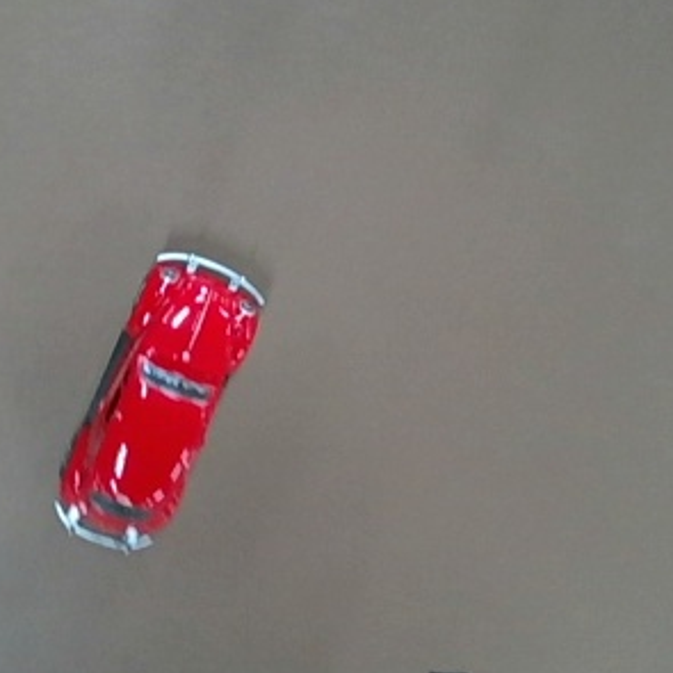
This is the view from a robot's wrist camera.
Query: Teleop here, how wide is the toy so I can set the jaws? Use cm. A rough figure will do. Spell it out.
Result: Four centimetres
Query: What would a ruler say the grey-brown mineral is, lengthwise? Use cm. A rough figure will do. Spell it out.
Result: Can't see any grey-brown mineral
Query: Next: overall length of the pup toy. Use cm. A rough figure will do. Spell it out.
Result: Can't see any pup toy
